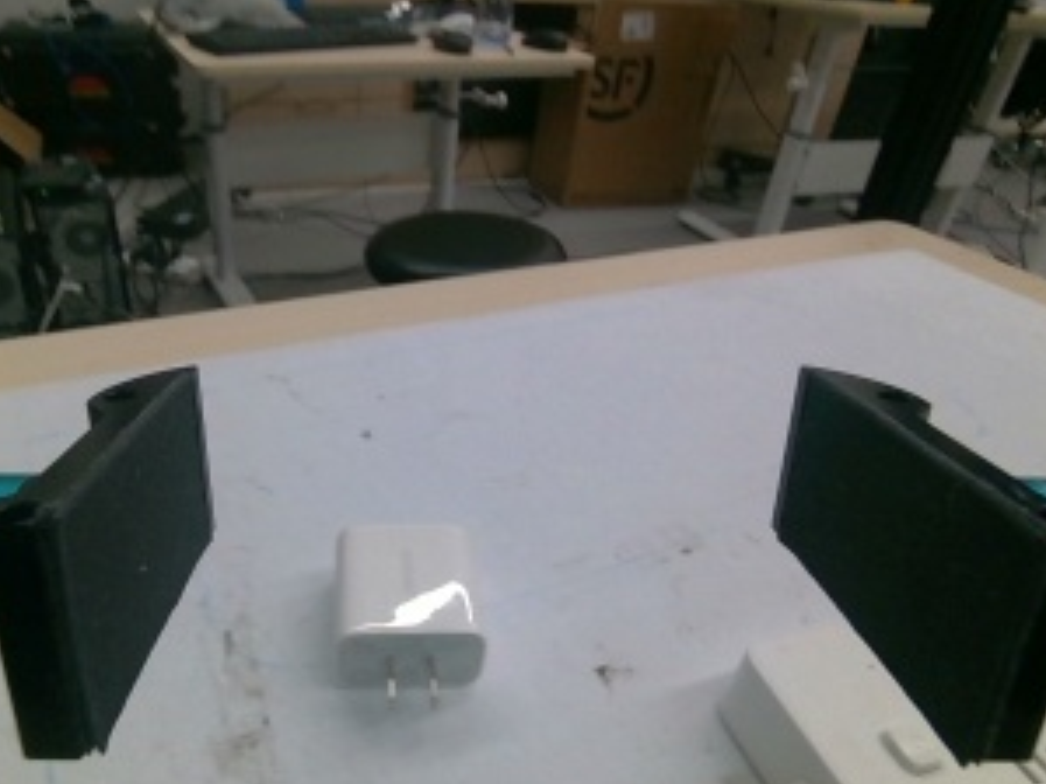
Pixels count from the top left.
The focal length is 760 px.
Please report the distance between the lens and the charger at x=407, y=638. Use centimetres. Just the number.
23.1

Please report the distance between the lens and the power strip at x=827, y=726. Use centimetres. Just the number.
21.0

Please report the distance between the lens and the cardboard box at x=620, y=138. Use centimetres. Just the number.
255.0

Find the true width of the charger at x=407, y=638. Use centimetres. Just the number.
4.4

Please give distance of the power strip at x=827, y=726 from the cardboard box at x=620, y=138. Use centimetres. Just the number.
259.3

